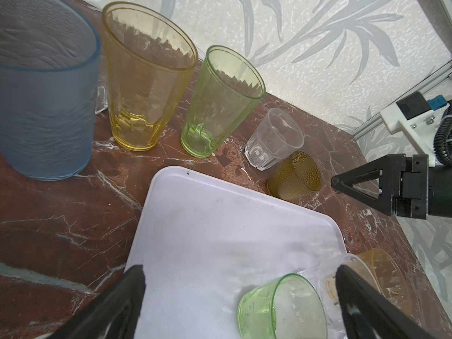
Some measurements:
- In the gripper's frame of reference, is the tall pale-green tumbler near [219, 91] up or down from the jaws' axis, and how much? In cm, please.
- up 6.4cm
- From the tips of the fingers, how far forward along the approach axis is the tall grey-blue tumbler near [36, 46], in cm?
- about 12.1cm
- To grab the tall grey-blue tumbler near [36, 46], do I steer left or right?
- left
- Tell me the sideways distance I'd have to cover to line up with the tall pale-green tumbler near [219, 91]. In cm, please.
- left 2.5cm
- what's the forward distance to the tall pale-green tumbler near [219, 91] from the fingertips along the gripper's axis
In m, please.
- about 0.164m
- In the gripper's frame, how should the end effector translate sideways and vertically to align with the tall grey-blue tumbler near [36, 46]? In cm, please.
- left 17.0cm, up 10.1cm
